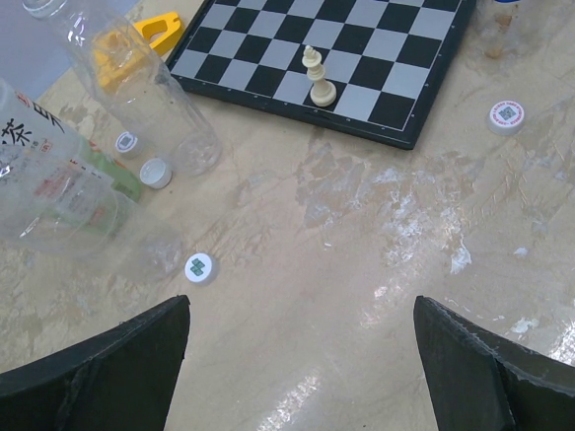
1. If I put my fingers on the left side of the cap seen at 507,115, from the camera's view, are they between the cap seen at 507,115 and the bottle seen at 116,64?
Yes.
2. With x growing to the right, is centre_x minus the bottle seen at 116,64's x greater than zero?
Yes.
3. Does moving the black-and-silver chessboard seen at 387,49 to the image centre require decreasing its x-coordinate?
Yes.
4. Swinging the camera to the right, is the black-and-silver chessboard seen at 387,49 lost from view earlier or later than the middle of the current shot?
Later.
